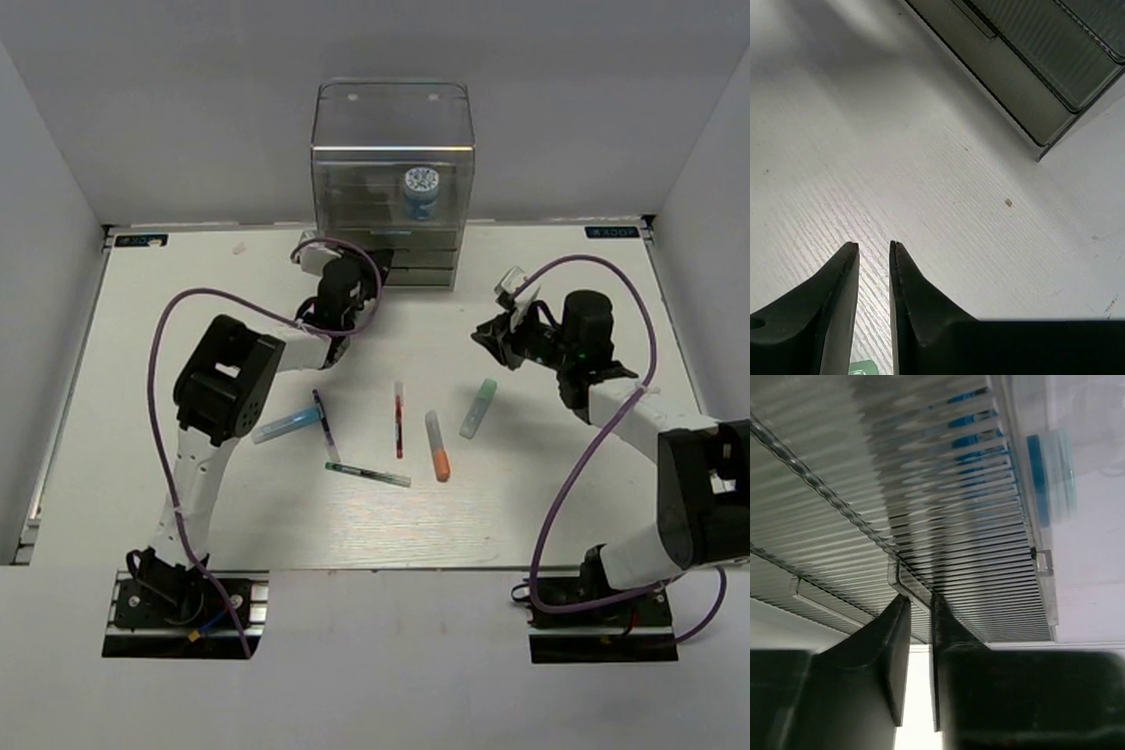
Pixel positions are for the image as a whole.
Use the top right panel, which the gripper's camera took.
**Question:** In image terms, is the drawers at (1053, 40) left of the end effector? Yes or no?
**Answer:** no

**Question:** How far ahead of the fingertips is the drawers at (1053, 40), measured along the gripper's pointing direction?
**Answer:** About 17 centimeters, forward only.

